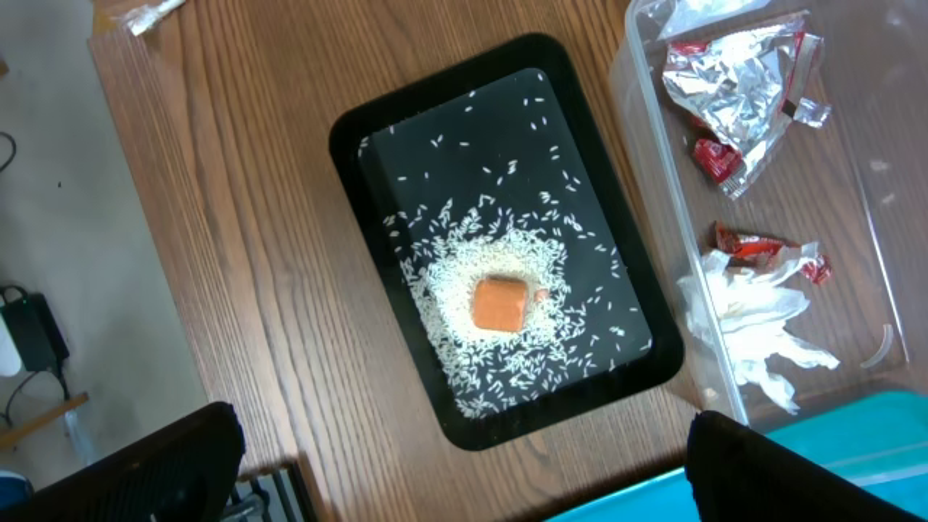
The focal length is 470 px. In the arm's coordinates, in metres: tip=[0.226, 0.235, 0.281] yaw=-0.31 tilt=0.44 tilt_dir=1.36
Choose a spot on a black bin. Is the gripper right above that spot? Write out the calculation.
Black bin: at (342, 145)
Where the gripper would land: (479, 301)
Gap right in the picture: about -0.111 m
Gap up in the picture: about 0.122 m
Picture right, in the arm's axes = (cos(yaw), sin(yaw)) = (cos(-0.31), sin(-0.31)) = (0.952, -0.305)
Picture up, in the arm's axes = (-sin(yaw), cos(yaw)) = (0.305, 0.952)
Move = gap right * picture right + gap up * picture up = -0.111 * (0.952, -0.305) + 0.122 * (0.305, 0.952) = (-0.068, 0.150) m
New position = tip + move = (0.226, 0.235) + (-0.068, 0.150) = (0.158, 0.385) m
Distance to move = sqrt((-0.068)^2 + 0.150^2) = 0.165 m
Lined up (within 0.02 m)? 0.165 >= 0.02, so no
